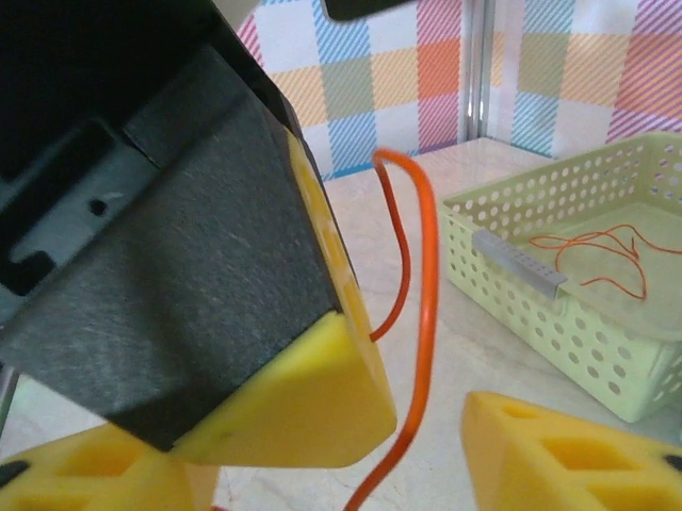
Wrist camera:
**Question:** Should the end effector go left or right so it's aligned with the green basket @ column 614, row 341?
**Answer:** right

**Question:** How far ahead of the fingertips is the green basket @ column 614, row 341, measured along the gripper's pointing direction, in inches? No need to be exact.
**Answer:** 5in

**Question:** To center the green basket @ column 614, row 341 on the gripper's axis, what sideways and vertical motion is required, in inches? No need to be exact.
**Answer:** right: 6in, down: 3in

